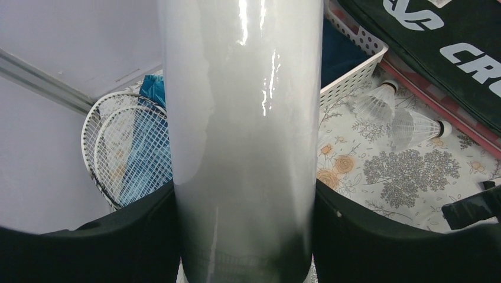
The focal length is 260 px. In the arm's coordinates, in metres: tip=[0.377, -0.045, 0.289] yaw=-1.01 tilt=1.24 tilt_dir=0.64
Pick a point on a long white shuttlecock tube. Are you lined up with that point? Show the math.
Long white shuttlecock tube: pixel (242, 44)
Where the gripper would land, going straight down: (248, 176)
Error right in the picture ≈ 0.019 m (measured in the arm's xy plane; from this camera angle, the point appears left of the landing spot)
Error up in the picture ≈ 0.020 m
Picture right, in the arm's axes = (cos(yaw), sin(yaw)) = (cos(-1.01), sin(-1.01)) = (0.532, -0.847)
Picture up, in the arm's axes = (-sin(yaw), cos(yaw)) = (0.847, 0.532)
Move = error right · picture right + error up · picture up = 0.019 · (0.532, -0.847) + 0.020 · (0.847, 0.532) = (0.027, -0.005) m
Goal = tip + move = (0.377, -0.045) + (0.027, -0.005) = (0.404, -0.050) m
Distance to move = √(0.027² + (-0.005)²) = 0.027 m
Lined up (within 0.02 m)? 0.027 ≥ 0.02, so no
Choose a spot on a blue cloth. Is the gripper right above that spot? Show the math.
Blue cloth: pixel (343, 56)
Where the gripper would land, going straight down: (248, 176)
Error right in the picture ≈ 0.102 m
Error up in the picture ≈ 0.240 m
Picture right, in the arm's axes = (cos(yaw), sin(yaw)) = (cos(-1.01), sin(-1.01)) = (0.532, -0.847)
Picture up, in the arm's axes = (-sin(yaw), cos(yaw)) = (0.847, 0.532)
Move = error right · picture right + error up · picture up = 0.102 · (0.532, -0.847) + 0.240 · (0.847, 0.532) = (0.258, 0.041) m
Goal = tip + move = (0.377, -0.045) + (0.258, 0.041) = (0.635, -0.004) m
Distance to move = √(0.258² + 0.041²) = 0.261 m
Lined up (within 0.02 m)? 0.261 ≥ 0.02, so no
